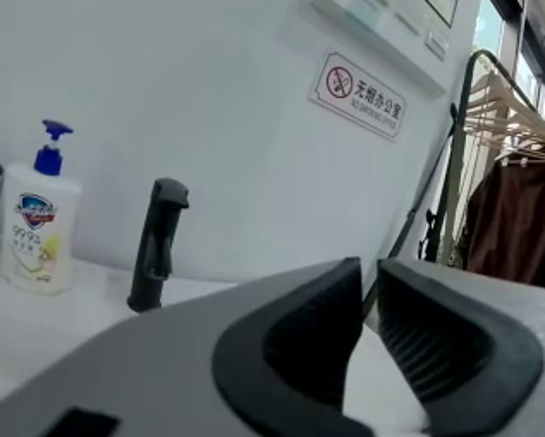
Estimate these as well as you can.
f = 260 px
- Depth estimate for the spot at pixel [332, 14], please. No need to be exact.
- 39 centimeters
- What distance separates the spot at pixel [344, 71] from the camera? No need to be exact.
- 45 centimeters
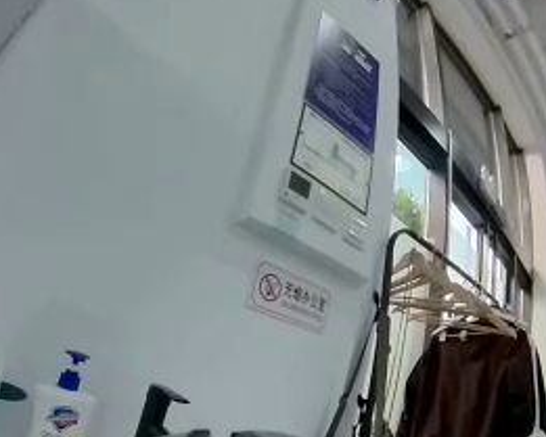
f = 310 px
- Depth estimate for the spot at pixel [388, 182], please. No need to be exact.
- 107 centimeters
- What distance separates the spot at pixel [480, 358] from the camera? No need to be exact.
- 115 centimeters
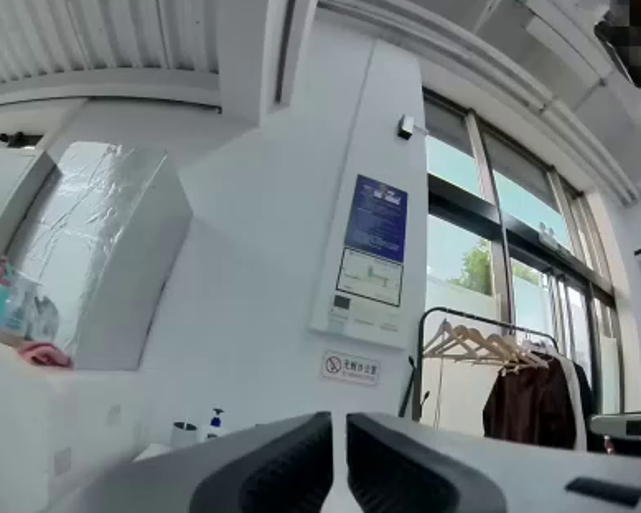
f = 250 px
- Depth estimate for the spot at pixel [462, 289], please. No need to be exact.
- 165 centimeters
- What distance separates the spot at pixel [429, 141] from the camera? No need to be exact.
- 254 centimeters
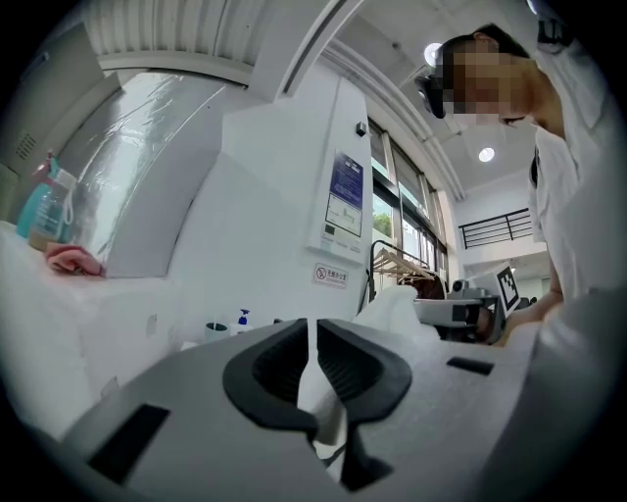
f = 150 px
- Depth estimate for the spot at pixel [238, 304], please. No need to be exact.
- 60 centimeters
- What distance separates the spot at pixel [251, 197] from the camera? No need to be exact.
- 70 centimeters
